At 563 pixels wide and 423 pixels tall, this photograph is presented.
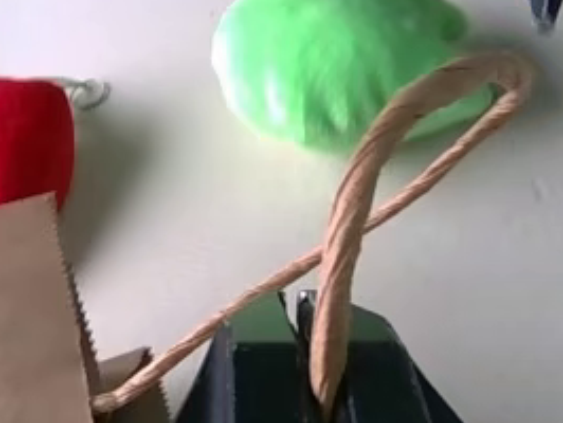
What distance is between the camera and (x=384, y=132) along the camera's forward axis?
0.088 metres

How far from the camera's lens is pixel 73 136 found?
304mm

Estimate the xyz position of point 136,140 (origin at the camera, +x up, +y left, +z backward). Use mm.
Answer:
(27, 55, -317)

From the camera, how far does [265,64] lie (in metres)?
0.263

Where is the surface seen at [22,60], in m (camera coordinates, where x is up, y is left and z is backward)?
(0.070, 0.121, -0.387)

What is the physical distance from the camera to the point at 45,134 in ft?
0.950

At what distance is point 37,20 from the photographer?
1.348 feet

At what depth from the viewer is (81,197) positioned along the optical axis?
302mm

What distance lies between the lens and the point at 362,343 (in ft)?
0.254

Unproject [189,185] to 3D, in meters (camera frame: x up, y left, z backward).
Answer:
(0.009, 0.033, -0.294)

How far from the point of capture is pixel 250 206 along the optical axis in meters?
0.280

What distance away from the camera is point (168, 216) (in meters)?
0.285
